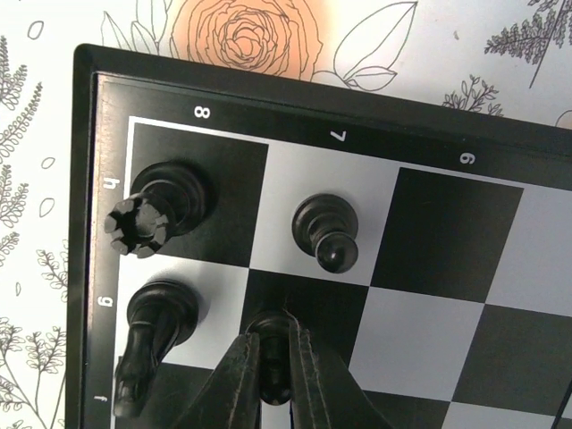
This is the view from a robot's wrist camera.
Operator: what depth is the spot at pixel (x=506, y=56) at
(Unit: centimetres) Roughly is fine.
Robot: 10 centimeters
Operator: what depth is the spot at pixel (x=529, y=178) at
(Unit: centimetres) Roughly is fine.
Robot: 9 centimeters
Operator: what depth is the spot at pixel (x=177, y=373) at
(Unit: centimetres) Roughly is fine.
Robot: 11 centimeters
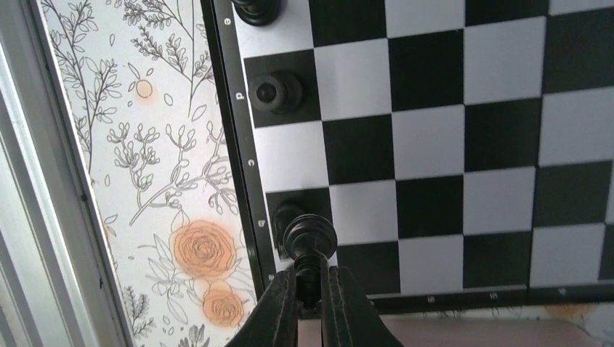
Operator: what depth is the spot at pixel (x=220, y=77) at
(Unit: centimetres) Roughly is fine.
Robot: 14 centimeters
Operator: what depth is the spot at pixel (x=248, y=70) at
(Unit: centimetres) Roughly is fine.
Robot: 14 centimeters
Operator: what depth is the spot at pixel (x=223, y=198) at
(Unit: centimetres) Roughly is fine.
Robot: 18 centimeters
